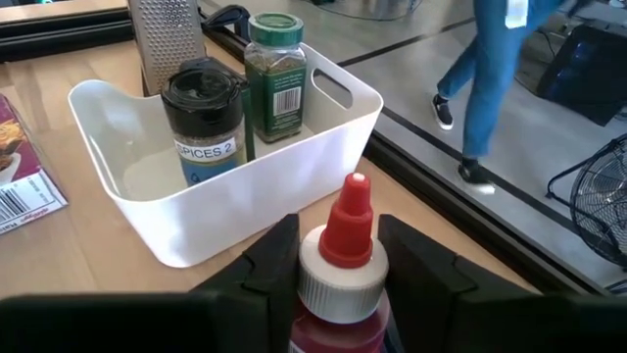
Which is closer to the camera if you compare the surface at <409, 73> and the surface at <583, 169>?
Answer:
surface at <583, 169>
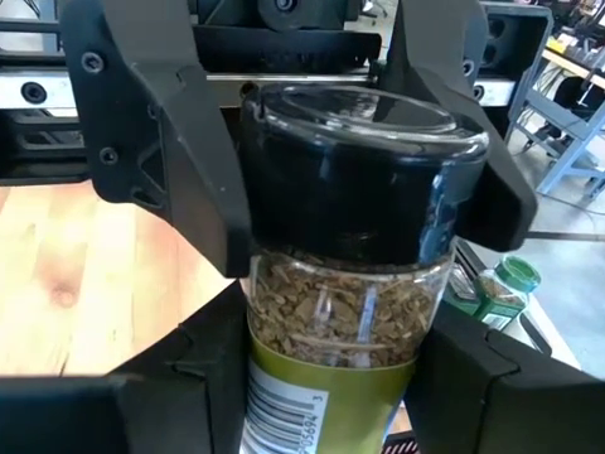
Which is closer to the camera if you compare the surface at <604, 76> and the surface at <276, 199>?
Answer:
surface at <276, 199>
